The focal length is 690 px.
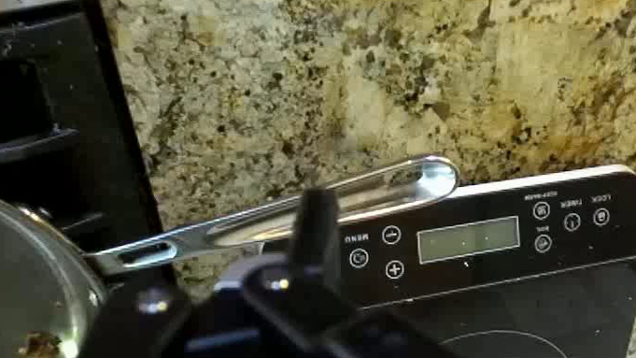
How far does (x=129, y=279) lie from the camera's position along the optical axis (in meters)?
0.472

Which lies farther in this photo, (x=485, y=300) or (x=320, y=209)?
(x=485, y=300)

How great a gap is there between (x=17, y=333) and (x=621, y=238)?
426 millimetres

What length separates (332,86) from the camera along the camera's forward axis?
0.454 meters

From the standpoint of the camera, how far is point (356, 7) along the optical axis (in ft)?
1.407

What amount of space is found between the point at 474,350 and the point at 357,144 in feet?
0.611

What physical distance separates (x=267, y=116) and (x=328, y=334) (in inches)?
14.50

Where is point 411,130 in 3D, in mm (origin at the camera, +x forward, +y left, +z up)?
(483, -67, 35)

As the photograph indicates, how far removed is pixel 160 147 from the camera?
1.497 ft

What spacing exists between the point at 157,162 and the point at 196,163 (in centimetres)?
2.5

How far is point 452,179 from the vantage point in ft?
1.144

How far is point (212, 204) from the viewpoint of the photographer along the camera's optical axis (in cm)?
48.5

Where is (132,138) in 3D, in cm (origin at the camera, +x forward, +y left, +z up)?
(45.3, 11.7, 2.6)

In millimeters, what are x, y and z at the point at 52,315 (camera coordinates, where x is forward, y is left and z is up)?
(462, 167, -86)

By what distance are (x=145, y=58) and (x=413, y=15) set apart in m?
0.168

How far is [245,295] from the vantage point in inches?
4.57

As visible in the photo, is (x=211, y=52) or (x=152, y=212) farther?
(x=152, y=212)

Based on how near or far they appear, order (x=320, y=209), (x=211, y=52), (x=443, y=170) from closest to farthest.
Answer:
(x=320, y=209), (x=443, y=170), (x=211, y=52)

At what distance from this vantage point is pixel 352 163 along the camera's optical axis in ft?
1.600

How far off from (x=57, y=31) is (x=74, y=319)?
180 mm

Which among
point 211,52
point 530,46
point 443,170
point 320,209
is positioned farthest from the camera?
point 530,46

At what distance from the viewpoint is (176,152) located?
460mm
